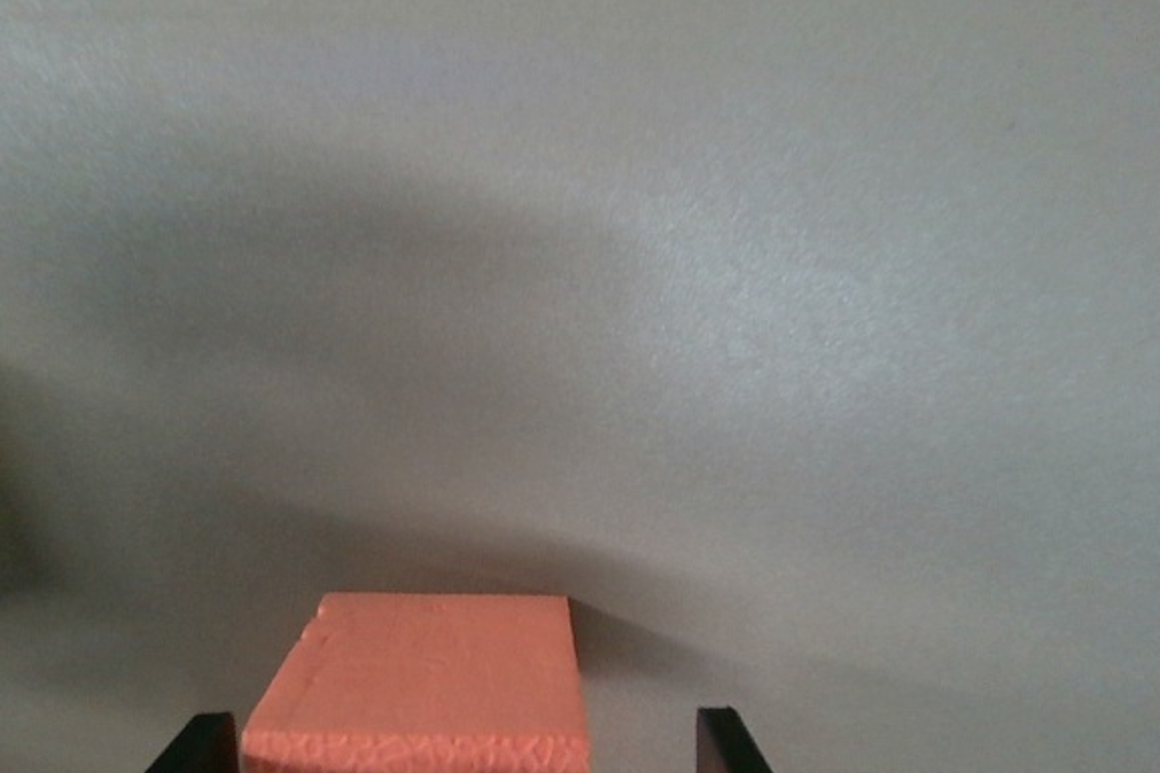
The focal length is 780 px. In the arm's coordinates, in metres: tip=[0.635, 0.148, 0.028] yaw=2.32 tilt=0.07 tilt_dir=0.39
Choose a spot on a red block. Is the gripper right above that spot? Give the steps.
Red block: at (425, 737)
Where the gripper would land: (469, 719)
Error right in the image ≈ -0.004 m
Error up in the image ≈ 0.016 m, after correcting for the viewing angle (in raw pixels, the point is below the landing spot)
Image right, in the arm's axes = (cos(yaw), sin(yaw)) = (cos(2.32), sin(2.32)) = (-0.681, 0.732)
Image up, in the arm's axes = (-sin(yaw), cos(yaw)) = (-0.732, -0.681)
Move = error right * image right + error up * image up = -0.004 * (-0.681, 0.732) + 0.016 * (-0.732, -0.681) = (-0.009, -0.014) m
Goal = tip + move = (0.635, 0.148) + (-0.009, -0.014) = (0.626, 0.134) m
Length of the move = sqrt((-0.009)^2 + (-0.014)^2) = 0.017 m
Lined up (within 0.02 m)? 0.017 < 0.02, so yes
